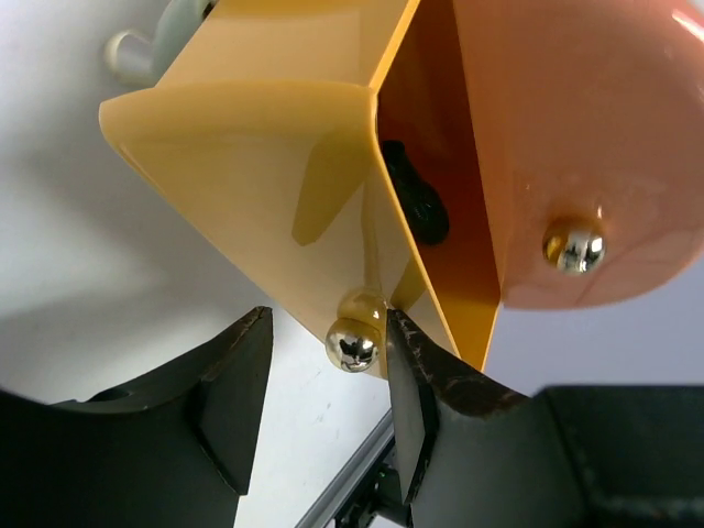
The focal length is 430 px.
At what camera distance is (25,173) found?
0.604 feet

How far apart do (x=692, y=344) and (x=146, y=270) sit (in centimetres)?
72.7

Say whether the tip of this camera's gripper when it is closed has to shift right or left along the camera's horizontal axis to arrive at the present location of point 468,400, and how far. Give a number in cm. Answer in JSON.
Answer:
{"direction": "right", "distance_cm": 2.6}

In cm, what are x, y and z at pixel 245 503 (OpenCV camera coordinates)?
(-8.3, 19.8, 36.2)

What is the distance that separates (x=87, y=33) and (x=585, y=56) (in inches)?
8.14

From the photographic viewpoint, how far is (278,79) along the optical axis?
0.338ft

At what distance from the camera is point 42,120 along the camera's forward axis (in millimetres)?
186

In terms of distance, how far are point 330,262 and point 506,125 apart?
0.234 ft

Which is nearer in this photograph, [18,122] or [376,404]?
[18,122]

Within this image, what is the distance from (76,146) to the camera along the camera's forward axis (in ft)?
0.656

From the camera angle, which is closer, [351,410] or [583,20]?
[583,20]

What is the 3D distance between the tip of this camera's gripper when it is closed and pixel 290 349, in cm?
24.5

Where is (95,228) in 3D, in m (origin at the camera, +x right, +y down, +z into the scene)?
(-0.124, -0.020, 0.214)

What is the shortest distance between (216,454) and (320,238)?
72 mm

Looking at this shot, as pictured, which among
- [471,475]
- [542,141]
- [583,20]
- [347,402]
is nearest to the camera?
[471,475]

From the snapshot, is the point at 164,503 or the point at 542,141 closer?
the point at 164,503

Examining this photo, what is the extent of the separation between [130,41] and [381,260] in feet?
0.574

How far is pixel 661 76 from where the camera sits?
0.344ft

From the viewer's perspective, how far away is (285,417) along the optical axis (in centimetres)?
39.5

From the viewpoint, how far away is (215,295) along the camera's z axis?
29.3 cm

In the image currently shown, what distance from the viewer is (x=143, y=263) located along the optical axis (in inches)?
9.50

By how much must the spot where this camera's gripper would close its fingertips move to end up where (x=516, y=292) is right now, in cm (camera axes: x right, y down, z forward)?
(9.9, -0.4, 8.5)

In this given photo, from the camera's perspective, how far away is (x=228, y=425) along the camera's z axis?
0.317ft

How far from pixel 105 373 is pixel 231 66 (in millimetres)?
186

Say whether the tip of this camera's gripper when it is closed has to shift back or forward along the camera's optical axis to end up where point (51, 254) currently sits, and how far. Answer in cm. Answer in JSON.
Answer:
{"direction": "forward", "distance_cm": 4.9}

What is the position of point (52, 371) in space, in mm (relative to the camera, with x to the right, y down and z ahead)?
(-142, 50, 208)

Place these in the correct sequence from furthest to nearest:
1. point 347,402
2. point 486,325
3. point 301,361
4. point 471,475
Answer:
1. point 347,402
2. point 301,361
3. point 486,325
4. point 471,475
